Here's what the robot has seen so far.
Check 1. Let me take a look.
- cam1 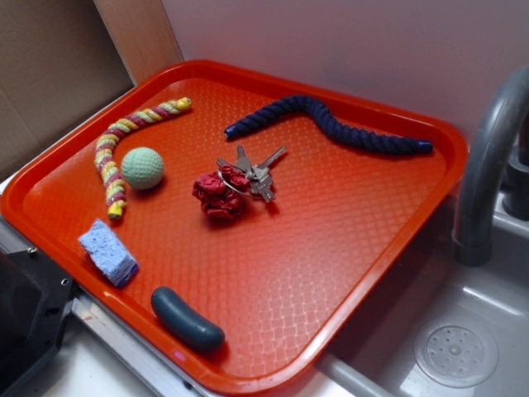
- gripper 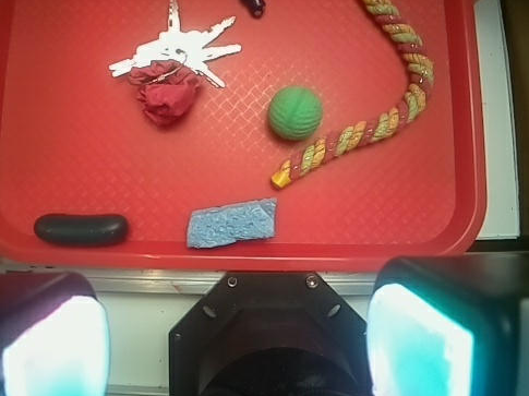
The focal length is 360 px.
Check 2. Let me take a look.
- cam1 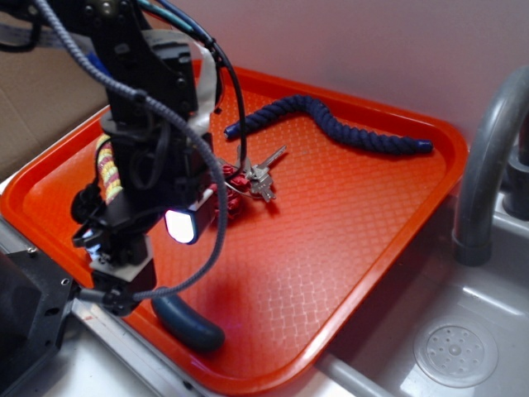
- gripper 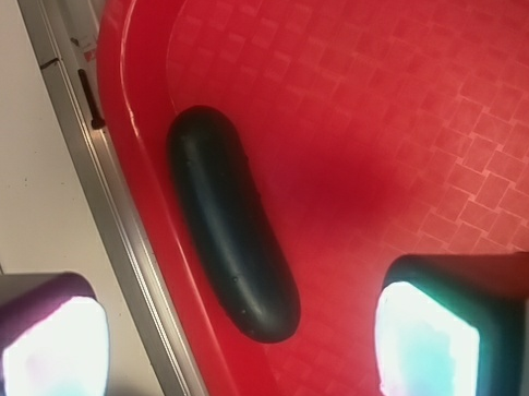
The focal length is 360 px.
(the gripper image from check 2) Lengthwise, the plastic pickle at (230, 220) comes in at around 7.1 centimetres.
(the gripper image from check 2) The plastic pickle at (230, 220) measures 2.2 centimetres across.
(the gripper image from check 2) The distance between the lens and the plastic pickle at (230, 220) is 10.0 centimetres.
